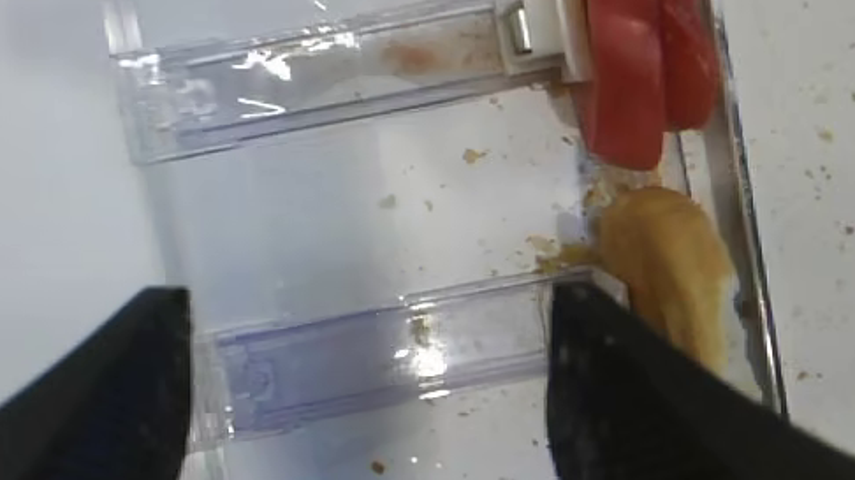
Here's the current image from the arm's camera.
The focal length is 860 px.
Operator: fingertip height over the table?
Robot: 7.2 inches
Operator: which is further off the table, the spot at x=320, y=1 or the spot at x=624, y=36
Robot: The spot at x=624, y=36
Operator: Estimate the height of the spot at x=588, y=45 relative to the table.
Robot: 2.3 inches
